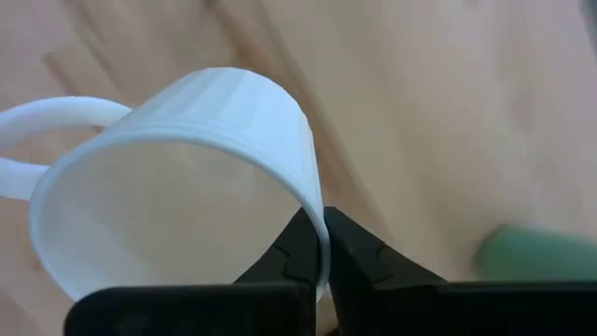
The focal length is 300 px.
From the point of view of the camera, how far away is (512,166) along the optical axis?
215mm

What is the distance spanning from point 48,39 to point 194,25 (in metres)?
0.139

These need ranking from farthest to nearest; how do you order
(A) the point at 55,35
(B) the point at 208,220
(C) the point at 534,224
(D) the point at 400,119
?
(A) the point at 55,35 → (C) the point at 534,224 → (D) the point at 400,119 → (B) the point at 208,220

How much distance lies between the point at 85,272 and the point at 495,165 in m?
0.241

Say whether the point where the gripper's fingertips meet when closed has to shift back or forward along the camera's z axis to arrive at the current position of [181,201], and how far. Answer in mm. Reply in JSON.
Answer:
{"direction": "forward", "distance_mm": 27}

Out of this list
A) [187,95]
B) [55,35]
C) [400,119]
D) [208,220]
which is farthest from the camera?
[55,35]

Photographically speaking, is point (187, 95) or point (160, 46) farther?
point (160, 46)

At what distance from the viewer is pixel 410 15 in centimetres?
18.8

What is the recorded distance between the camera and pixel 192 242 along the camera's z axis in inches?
5.17

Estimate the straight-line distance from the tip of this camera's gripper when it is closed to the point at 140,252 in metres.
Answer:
0.074

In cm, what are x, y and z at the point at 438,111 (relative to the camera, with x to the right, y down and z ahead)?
(9.3, -3.7, 20.0)

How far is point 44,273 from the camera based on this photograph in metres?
0.323

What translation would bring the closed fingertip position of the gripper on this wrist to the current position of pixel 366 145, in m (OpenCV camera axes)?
(0.033, -0.033, 0.087)

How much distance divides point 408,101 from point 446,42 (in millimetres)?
45

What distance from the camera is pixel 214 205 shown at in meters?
0.143

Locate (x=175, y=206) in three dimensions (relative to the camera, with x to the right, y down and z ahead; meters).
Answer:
(-0.054, 0.017, 0.134)

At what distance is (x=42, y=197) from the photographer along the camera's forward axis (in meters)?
0.081

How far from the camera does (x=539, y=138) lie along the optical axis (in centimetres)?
21.5

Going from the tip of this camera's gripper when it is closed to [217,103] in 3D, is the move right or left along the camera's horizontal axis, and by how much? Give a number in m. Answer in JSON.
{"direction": "left", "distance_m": 0.035}

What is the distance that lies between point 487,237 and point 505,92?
0.103m

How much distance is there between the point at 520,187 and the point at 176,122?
24.0 centimetres

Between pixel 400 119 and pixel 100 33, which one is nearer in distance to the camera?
pixel 400 119

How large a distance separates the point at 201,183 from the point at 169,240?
0.096 feet

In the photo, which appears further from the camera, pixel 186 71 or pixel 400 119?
pixel 186 71

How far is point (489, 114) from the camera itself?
206mm

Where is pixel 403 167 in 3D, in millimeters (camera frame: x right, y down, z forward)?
(70, 0, 202)

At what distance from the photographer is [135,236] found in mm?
119
